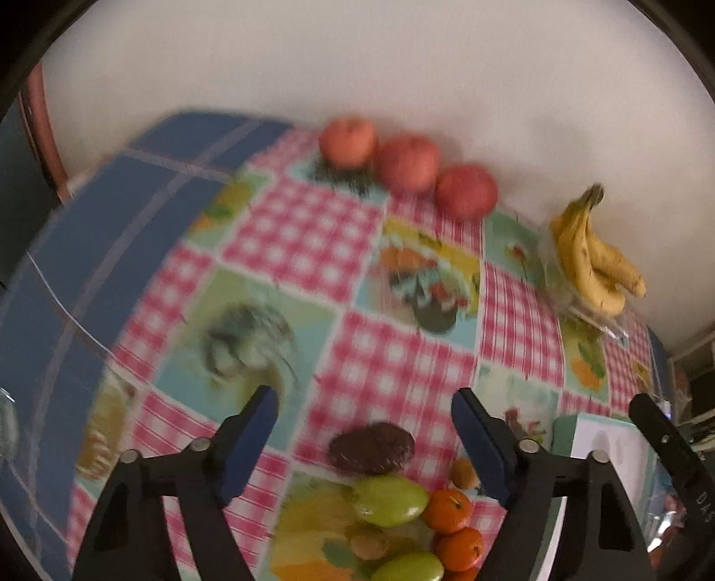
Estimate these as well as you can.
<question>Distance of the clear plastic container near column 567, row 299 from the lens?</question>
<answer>24.9cm.</answer>
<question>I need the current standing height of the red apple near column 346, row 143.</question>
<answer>5.4cm.</answer>
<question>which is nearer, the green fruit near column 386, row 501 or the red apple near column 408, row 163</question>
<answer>The green fruit.</answer>
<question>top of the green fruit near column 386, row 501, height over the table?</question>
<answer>3.2cm.</answer>
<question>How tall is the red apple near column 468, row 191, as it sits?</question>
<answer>5.7cm.</answer>
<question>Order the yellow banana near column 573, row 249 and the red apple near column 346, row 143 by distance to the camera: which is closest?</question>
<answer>The yellow banana.</answer>
